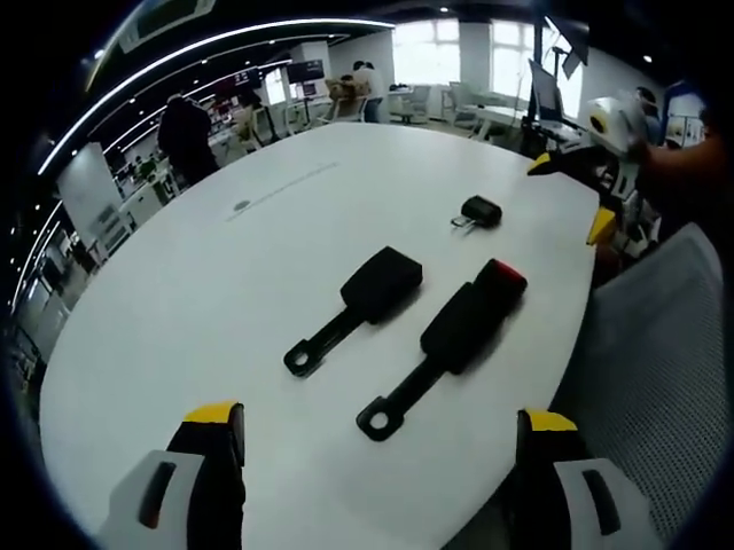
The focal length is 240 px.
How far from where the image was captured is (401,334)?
0.723 feet

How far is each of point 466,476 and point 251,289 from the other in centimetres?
29.4

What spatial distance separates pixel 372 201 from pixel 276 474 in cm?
37.6

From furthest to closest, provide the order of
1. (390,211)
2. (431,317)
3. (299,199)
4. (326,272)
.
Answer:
1. (299,199)
2. (390,211)
3. (326,272)
4. (431,317)

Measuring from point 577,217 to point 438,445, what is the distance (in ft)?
1.500

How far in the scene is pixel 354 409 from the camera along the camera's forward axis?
0.590 feet

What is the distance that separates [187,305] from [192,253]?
13.3cm

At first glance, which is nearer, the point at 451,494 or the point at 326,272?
the point at 451,494

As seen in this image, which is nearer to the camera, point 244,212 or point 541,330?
point 541,330

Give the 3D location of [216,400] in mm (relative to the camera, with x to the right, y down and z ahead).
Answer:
(-160, 103, 184)

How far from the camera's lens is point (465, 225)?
30.8 cm

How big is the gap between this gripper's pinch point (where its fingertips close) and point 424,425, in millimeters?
74

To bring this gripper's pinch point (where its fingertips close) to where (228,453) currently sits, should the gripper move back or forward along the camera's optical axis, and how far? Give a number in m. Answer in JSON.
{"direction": "back", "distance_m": 0.056}

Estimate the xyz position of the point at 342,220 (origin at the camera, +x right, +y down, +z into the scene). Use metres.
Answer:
(-0.054, -0.108, 0.339)

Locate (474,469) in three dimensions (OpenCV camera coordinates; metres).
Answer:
(0.071, 0.132, 0.140)

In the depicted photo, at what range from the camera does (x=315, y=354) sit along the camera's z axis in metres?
0.208

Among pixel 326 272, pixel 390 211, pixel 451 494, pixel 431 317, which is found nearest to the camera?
pixel 451 494

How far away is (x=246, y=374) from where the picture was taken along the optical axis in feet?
0.661

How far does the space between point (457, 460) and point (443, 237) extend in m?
0.251

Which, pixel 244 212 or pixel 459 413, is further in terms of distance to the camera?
pixel 244 212

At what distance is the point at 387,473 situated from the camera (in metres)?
0.146

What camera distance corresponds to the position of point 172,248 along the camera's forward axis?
1.191 feet

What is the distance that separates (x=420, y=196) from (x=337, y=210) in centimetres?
13.4

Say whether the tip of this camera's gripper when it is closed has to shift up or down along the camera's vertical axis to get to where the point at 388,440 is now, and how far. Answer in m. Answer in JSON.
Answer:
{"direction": "down", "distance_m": 0.052}

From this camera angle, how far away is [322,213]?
357mm

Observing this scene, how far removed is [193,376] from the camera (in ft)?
0.651

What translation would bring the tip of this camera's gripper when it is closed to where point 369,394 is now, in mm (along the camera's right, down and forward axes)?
(-11, 22, 72)
